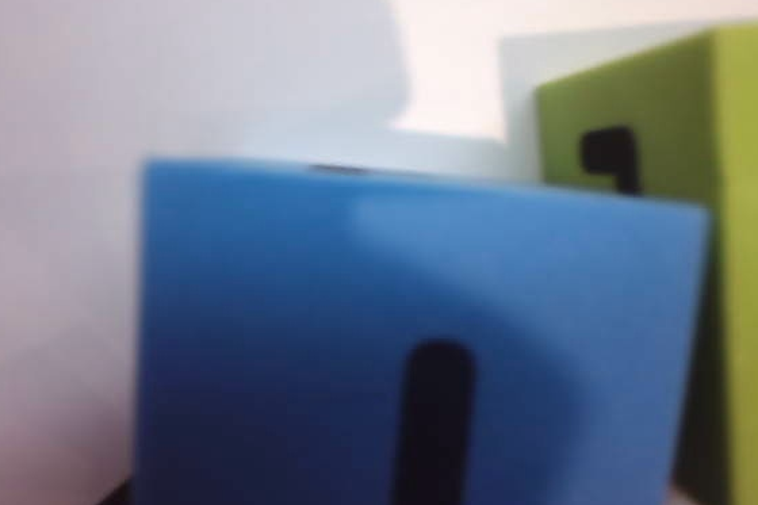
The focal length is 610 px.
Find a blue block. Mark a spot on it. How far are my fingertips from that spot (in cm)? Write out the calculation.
Where the fingertips would meet: at (346, 489), depth: about 9.5 cm
Blue block: at (399, 370), depth: about 5.0 cm
Forward = object depth - fingertip depth = 5.0 - 9.5 = -4.5 cm
Right of the fingertips: about 0.9 cm
Down from the fingertips: about -2.8 cm
Distance = sqrt(forward^2 + right^2 + down^2) = sqrt((-4.5)^2 + 0.9^2 + (-2.8)^2) = 5.4 cm
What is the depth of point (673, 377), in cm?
5.4
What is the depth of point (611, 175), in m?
0.077
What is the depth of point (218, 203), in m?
0.047
